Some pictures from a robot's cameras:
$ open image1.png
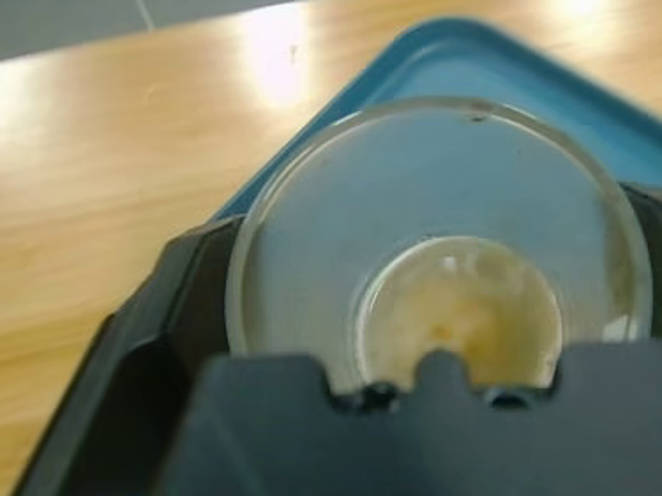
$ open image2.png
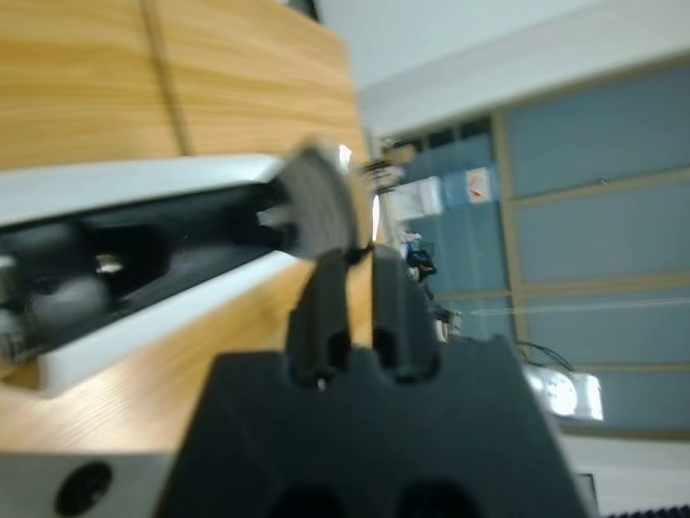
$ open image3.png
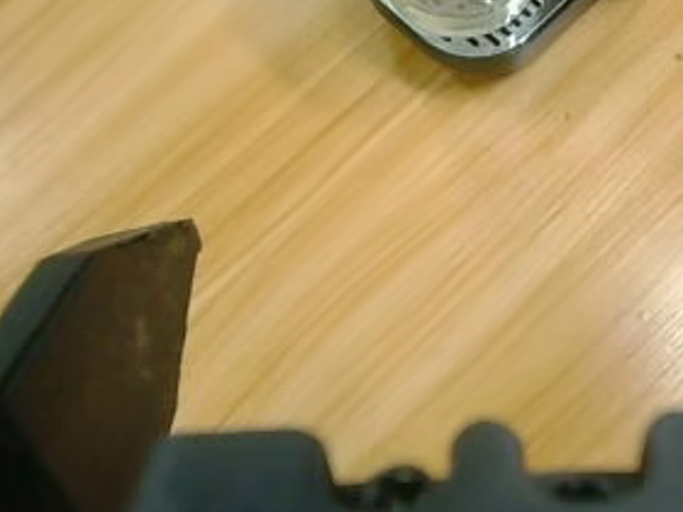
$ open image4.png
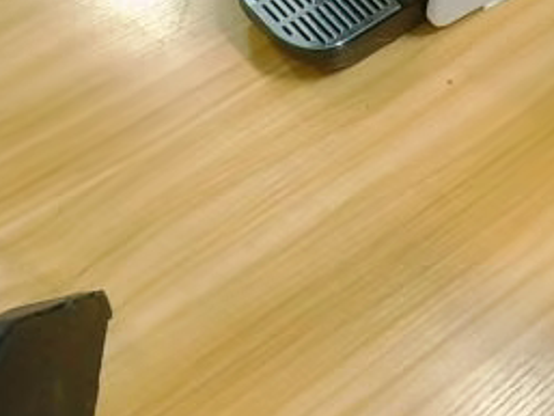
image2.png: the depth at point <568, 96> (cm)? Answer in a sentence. From where the picture was taken, point <568, 96> is about 197.8 centimeters away.
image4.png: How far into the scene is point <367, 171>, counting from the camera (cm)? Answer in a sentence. The depth of point <367, 171> is 38.1 centimeters.
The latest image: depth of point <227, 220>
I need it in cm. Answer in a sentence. Point <227, 220> lies at roughly 36.5 centimeters from the camera.
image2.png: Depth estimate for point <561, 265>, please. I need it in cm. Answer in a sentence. The depth of point <561, 265> is 224.3 centimeters.
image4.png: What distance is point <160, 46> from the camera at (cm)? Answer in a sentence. Point <160, 46> sits 42.5 centimeters from the camera.
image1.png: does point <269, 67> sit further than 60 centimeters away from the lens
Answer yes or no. no
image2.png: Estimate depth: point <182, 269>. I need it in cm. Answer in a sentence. The camera depth at point <182, 269> is 17.4 centimeters.
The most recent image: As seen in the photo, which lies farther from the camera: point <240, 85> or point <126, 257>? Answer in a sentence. Comparing how far point <240, 85> and point <126, 257> are from the camera, the farther is point <240, 85>.
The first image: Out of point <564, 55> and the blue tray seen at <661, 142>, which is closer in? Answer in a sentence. Comparing how far point <564, 55> and the blue tray seen at <661, 142> are from the camera, the nearer is the blue tray seen at <661, 142>.
